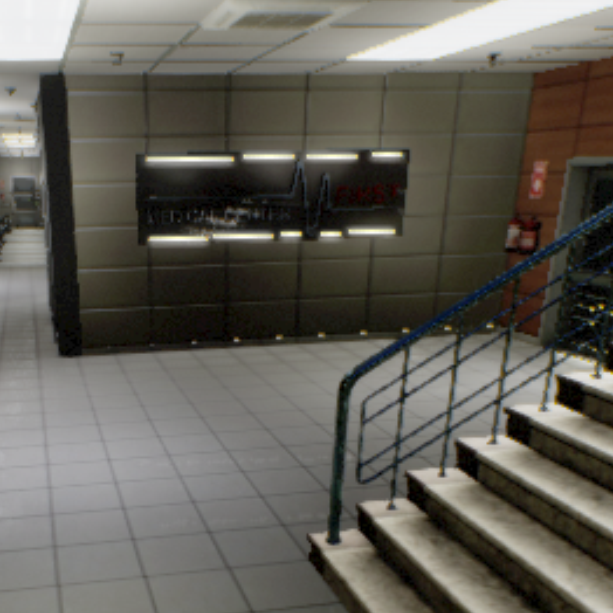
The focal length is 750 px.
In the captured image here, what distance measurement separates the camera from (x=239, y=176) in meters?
9.94

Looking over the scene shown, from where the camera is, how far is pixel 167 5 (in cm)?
587

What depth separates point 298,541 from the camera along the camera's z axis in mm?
4597

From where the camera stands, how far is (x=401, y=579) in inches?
152

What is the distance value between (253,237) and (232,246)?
29 cm

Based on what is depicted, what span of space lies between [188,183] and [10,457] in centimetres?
483

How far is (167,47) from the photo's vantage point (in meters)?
7.67

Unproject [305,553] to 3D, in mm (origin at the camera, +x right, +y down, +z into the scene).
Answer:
(0, 1501, 4445)

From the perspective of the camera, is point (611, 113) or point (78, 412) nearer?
point (78, 412)

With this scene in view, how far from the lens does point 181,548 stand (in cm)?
439

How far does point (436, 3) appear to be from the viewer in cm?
637

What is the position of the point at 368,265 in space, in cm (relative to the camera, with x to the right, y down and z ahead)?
(75, -45, 1080)

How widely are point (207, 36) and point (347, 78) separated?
135 inches

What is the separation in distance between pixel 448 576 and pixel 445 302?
790 cm

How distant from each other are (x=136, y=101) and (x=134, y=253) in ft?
5.68

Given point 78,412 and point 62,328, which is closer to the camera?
point 78,412

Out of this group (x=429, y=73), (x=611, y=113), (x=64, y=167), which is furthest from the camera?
(x=429, y=73)

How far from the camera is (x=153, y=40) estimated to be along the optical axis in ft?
23.8

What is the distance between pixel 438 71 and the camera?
10.5 m

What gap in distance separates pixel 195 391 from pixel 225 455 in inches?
79.4

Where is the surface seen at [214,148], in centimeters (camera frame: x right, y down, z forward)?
(-121, -186, 984)

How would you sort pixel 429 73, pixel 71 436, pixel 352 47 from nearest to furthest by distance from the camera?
pixel 71 436
pixel 352 47
pixel 429 73

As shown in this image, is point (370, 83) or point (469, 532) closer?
point (469, 532)
